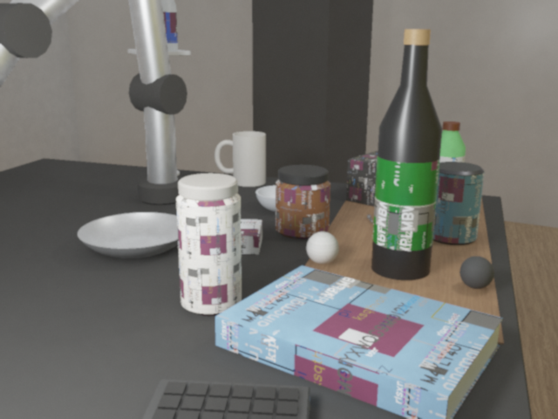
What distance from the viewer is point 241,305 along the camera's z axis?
61.2 cm

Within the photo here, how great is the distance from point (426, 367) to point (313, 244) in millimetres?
305

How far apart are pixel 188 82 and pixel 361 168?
3248 mm

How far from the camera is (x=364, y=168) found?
105.3cm

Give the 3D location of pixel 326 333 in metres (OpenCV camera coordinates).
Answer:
(0.044, 0.115, 0.558)

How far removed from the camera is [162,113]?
1034 millimetres

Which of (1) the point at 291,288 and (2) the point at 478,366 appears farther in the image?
(1) the point at 291,288

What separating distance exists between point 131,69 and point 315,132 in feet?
8.99

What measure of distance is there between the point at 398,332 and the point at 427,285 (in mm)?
194

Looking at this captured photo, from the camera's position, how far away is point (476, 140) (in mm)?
3405

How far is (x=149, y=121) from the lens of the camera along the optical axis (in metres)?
1.04

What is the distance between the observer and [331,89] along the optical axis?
1.95 metres

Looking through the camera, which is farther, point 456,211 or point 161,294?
point 456,211

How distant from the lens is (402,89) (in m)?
0.71

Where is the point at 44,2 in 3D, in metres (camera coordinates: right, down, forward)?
(-0.308, -0.272, 0.791)

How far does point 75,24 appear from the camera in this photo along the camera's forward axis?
14.412 feet

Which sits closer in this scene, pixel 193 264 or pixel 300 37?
pixel 193 264
